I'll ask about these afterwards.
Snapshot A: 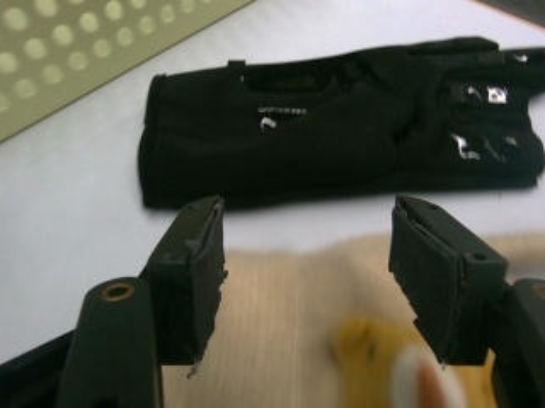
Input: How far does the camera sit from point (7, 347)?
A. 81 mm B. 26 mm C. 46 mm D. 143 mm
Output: D
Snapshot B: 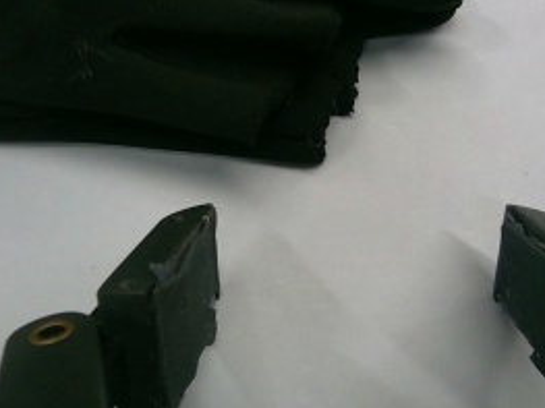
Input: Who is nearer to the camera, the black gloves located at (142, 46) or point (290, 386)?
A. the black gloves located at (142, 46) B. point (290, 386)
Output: B
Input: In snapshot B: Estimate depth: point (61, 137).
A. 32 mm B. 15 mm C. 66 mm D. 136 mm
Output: D
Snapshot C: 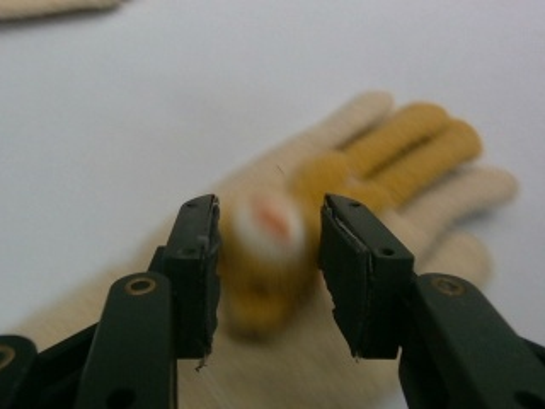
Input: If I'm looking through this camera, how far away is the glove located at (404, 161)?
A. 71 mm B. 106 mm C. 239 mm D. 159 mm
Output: D
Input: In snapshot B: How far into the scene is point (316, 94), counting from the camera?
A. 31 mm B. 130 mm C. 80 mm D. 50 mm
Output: B
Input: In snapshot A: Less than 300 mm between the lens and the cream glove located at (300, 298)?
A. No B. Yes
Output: B
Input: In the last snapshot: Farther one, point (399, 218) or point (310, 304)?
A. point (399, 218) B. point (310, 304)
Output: A
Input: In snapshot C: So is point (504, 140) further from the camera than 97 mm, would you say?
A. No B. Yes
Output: B
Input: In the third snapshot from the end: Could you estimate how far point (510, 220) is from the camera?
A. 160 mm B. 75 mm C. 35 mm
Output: A
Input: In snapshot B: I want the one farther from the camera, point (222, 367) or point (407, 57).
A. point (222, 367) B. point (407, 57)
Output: B
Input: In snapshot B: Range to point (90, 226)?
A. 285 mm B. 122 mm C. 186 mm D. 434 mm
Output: B
